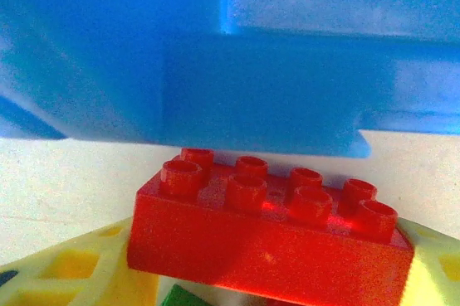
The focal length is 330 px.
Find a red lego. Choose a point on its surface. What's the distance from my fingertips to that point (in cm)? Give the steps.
Where the fingertips would meet: at (268, 237), depth ≈ 9.4 cm
Red lego: at (241, 228), depth ≈ 7.3 cm
Forward = object depth - fingertip depth = 7.3 - 9.4 = -2.1 cm
Right of the fingertips ≈ -0.6 cm
Down from the fingertips ≈ -1.0 cm
Straight-line distance = sqrt(forward^2 + right^2 + down^2) = sqrt((-2.1)^2 + (-0.6)^2 + (-1.0)^2) = 2.4 cm
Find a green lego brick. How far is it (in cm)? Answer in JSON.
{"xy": [174, 305], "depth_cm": 7.7}
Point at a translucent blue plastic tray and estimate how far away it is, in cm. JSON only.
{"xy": [285, 37], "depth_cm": 9.2}
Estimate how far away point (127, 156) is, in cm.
10.2
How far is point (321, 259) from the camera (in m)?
0.073
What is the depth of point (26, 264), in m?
0.065
